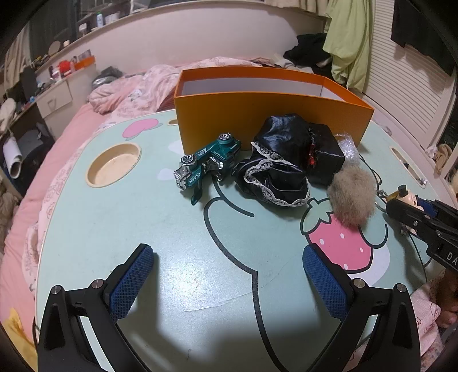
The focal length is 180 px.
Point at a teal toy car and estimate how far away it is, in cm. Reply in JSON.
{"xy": [209, 166], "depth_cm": 14.0}
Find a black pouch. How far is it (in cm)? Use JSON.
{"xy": [323, 152], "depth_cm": 12.6}
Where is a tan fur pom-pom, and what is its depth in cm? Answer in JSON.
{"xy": [351, 197], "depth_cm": 11.0}
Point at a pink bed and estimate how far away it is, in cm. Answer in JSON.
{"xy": [120, 89], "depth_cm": 67.5}
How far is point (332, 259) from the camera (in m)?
0.107
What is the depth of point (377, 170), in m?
0.174
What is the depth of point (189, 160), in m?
0.129
